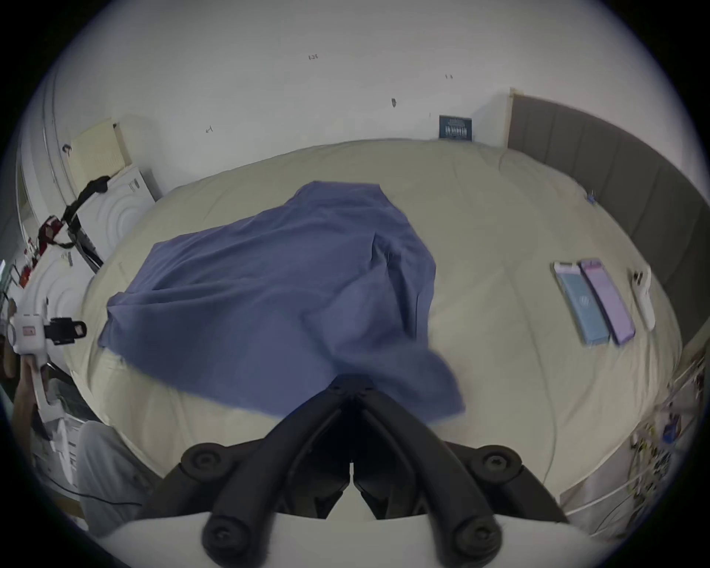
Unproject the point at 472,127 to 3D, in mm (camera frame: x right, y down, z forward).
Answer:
(582, -779, 746)

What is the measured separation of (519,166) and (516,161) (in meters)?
0.07

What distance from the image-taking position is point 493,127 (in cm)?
71.5

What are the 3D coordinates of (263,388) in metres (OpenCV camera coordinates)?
(-0.088, 0.100, 0.175)

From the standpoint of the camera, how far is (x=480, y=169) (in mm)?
457

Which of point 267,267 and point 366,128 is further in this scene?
point 366,128

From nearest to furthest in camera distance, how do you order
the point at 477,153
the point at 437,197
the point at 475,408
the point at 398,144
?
the point at 475,408 < the point at 437,197 < the point at 477,153 < the point at 398,144

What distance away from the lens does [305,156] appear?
687 millimetres

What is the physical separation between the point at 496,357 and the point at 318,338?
180mm

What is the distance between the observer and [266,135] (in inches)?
32.16

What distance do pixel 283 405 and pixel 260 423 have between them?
0.110 ft

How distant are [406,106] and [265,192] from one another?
78.3cm

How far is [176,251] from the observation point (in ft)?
1.15

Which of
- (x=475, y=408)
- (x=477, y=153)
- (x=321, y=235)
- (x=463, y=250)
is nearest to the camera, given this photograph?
(x=475, y=408)

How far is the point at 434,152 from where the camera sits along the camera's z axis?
0.57 meters

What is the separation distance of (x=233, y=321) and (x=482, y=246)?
349 mm

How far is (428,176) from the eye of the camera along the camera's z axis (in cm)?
43.3

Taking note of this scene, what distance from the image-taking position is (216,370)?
0.19m

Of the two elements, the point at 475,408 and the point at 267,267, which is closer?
the point at 475,408

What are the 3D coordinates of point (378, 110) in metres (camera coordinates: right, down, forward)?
(0.104, -0.800, 0.744)

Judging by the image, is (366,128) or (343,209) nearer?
(343,209)

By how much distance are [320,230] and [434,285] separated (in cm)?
18.3

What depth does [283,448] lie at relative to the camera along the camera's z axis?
49 millimetres
